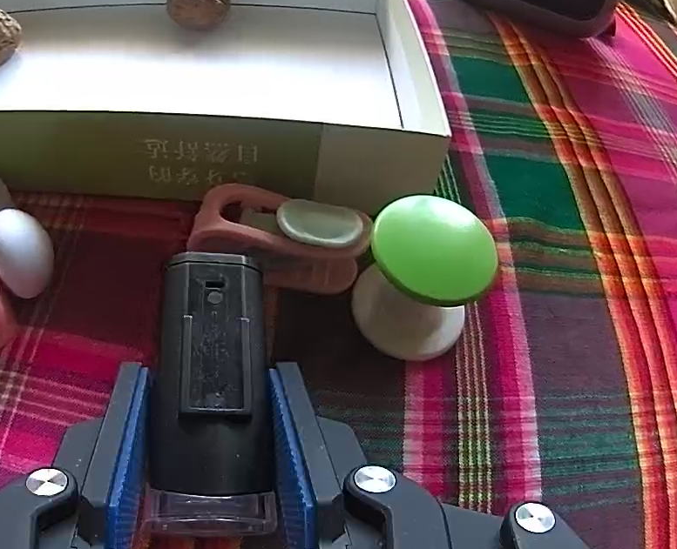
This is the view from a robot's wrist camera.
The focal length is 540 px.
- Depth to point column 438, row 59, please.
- Roughly 243 mm from the viewpoint.
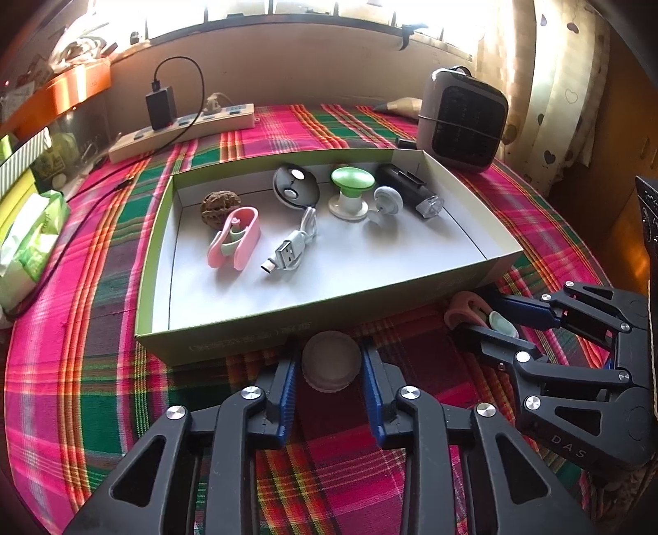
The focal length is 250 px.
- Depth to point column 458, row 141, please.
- Roughly 253 mm from the viewpoint.
